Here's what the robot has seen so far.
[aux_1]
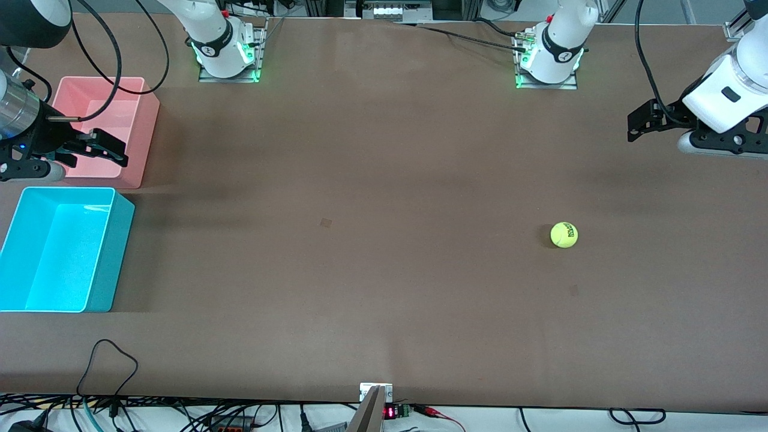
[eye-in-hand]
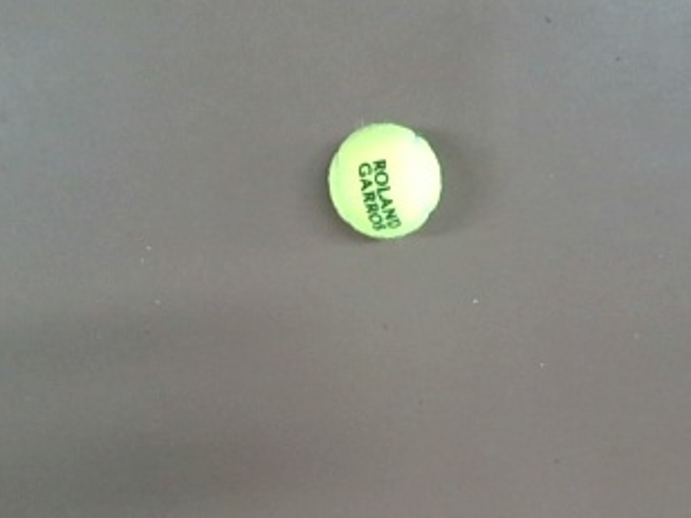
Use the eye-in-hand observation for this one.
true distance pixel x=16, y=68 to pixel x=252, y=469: 30.4 cm
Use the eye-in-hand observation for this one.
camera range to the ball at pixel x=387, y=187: 51.6 cm
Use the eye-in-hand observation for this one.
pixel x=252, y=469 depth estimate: 60.1 cm
